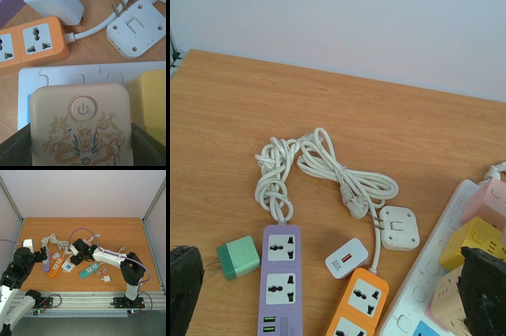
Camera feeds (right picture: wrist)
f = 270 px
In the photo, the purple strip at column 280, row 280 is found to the left of the gripper.
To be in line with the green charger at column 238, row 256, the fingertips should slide 113 mm to the left.
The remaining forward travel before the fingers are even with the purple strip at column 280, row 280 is 161 mm.
